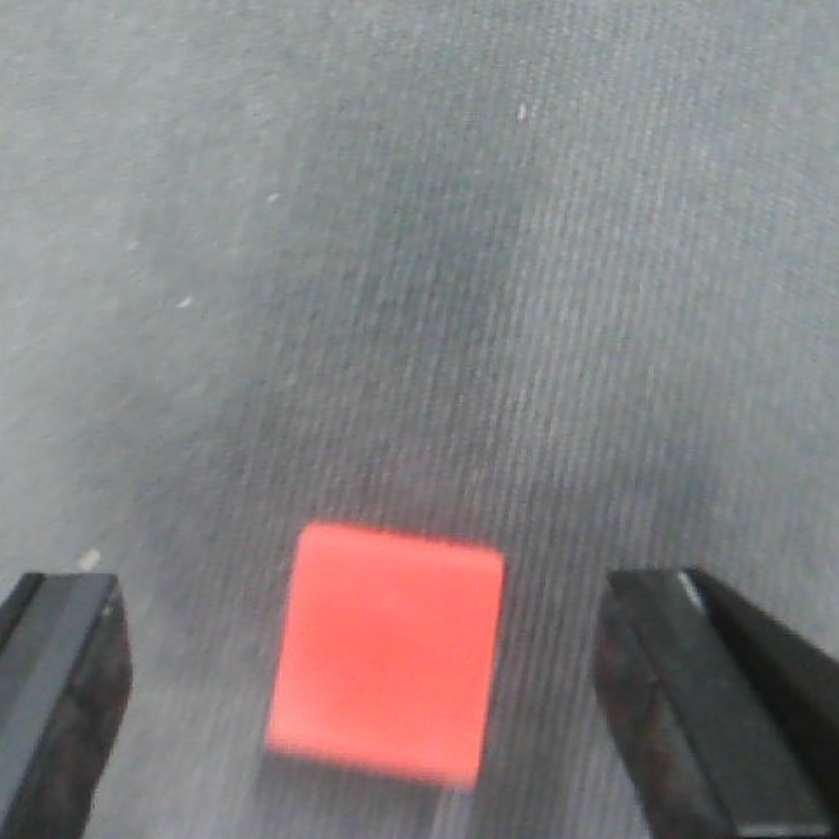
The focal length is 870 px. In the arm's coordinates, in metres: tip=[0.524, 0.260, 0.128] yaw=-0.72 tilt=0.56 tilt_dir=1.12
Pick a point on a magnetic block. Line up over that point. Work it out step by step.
Magnetic block: pixel (392, 616)
Spot straight below the gripper: (370, 596)
Gap right in the image ≈ 0.004 m
Gap up in the image ≈ -0.003 m
Image right, in the arm's axes = (cos(yaw), sin(yaw)) = (cos(-0.72), sin(-0.72)) = (0.752, -0.659)
Image up, in the arm's axes = (-sin(yaw), cos(yaw)) = (0.659, 0.752)
Move = gap right × image right + gap up × image up = 0.004 × (0.752, -0.659) + (-0.003) × (0.659, 0.752) = (0.001, -0.005) m
Target = tip + move = (0.524, 0.260) + (0.001, -0.005) = (0.525, 0.255) m
Length of the move = √(0.001² + (-0.005)²) = 0.005 m
Lined up already (within 0.02 m)? 0.005 < 0.02, so yes
